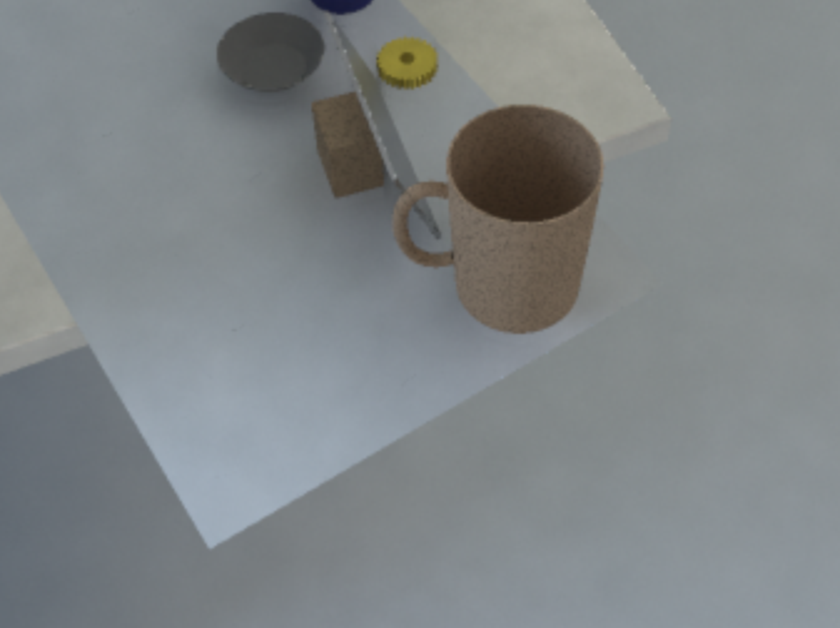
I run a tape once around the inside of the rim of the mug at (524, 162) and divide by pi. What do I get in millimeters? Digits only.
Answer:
94
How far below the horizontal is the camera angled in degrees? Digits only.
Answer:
56
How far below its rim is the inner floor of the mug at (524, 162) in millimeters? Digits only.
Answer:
127
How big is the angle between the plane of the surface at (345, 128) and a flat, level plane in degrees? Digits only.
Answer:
0
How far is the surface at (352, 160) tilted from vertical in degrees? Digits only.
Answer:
0
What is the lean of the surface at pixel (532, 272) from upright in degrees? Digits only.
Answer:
3
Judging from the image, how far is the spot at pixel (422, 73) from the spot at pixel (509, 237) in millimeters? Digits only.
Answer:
266
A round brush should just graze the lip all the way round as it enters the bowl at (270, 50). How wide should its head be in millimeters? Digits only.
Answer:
82
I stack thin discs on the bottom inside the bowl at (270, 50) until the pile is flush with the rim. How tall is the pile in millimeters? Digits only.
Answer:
19
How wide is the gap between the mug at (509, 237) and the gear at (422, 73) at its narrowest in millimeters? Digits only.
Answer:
155
